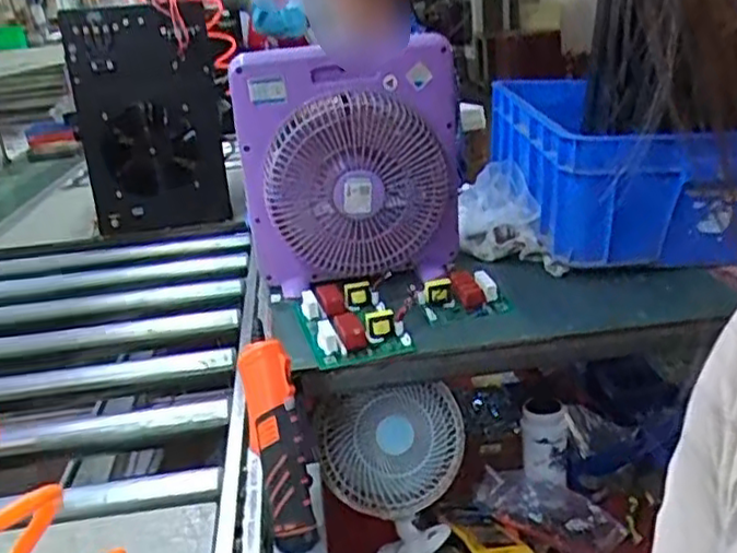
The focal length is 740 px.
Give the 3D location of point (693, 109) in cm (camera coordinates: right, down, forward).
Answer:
(44.4, -22.7, 101.2)

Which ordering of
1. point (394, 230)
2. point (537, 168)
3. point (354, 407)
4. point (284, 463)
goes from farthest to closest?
point (537, 168) → point (394, 230) → point (354, 407) → point (284, 463)

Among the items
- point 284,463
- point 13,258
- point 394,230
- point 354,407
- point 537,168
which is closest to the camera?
point 284,463

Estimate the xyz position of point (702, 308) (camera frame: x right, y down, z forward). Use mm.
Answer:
(462, 45, 1027)

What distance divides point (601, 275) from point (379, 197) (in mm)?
336

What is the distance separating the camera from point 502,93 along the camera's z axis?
4.836 ft

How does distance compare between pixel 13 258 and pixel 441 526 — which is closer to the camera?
pixel 441 526

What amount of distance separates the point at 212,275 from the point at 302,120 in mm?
428

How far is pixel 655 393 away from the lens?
55.46 inches

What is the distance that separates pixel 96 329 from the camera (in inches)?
44.16

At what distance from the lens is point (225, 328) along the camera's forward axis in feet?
3.854

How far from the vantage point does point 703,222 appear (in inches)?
41.37

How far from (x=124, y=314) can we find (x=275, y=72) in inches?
18.53

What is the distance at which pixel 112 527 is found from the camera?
68.3cm

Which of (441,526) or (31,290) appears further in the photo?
(31,290)

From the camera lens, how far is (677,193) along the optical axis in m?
1.037

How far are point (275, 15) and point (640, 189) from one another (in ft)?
6.755

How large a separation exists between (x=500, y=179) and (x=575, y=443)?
47.5 cm

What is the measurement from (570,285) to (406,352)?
27.3 centimetres

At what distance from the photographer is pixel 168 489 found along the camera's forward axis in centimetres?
76.3

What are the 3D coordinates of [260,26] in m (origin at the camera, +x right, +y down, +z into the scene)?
(-0.391, -0.906, 2.690)

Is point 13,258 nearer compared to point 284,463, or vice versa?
point 284,463

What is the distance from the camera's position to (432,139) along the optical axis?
1.059 meters
